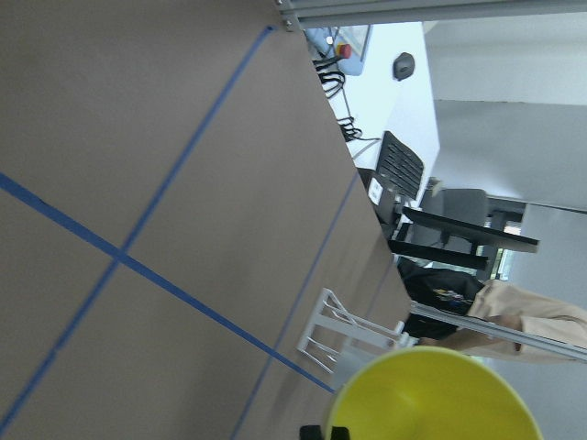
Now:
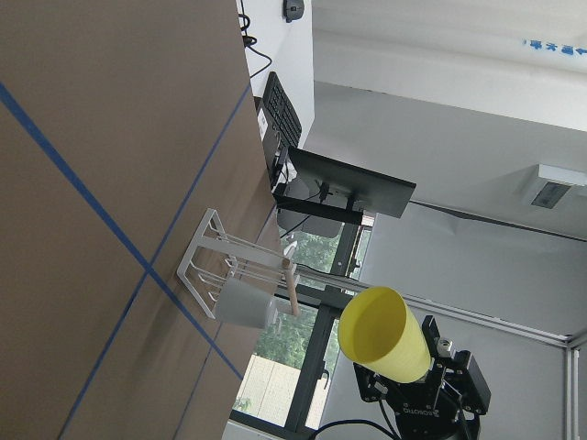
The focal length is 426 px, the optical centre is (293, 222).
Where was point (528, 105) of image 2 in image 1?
out of view
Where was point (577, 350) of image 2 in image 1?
out of view
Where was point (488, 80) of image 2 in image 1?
out of view
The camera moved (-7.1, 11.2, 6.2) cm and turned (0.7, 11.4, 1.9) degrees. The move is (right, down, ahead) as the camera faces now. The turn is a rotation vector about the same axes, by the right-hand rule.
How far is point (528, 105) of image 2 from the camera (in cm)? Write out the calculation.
Same point in image 1: out of view, so can't triangulate
Depth ≈ 219.2 cm
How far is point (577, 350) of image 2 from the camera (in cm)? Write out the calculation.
Same point in image 1: out of view, so can't triangulate
Depth ≈ 124.2 cm
